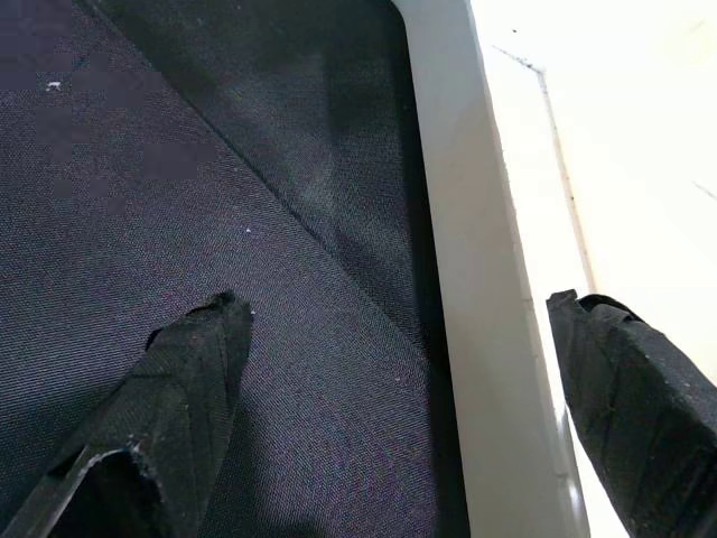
I need the actual distance from the spot at pixel 549,82 to the spot at pixel 147,146, not the on-screen one. [centimeters] Roughly is fine.
20
I need the actual distance from the spot at pixel 366,325 to the spot at pixel 331,36, not the on-screen one. [centimeters] Roughly is fine.
14
I need the actual distance from the spot at pixel 239,86 to the spot at pixel 244,147, not the on-screen one. [centimeters] Roughly is fine.
3
Which lies at a shorter distance from the camera: the spot at pixel 366,325 or the spot at pixel 331,36?
spot at pixel 366,325
Range to the spot at pixel 244,147 (centimeters)? Roughly is fine.
17
Give the depth of the spot at pixel 147,146 relative to the camera. [centimeters] Roughly is fine.
16
